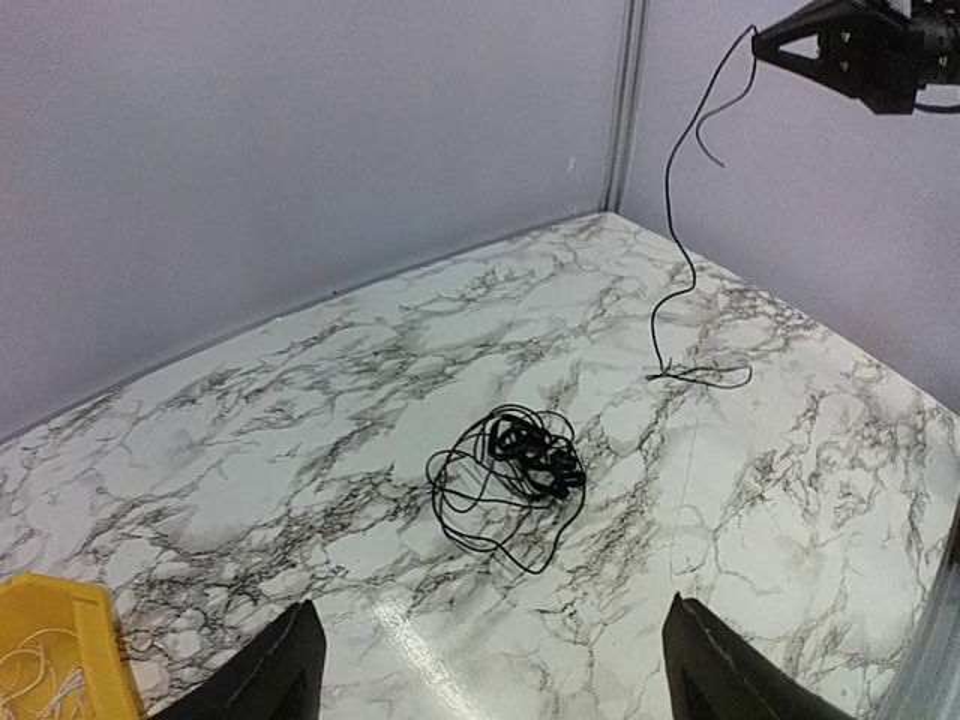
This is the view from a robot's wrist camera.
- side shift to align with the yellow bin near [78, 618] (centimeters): left 28
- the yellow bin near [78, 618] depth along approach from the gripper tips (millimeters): 83
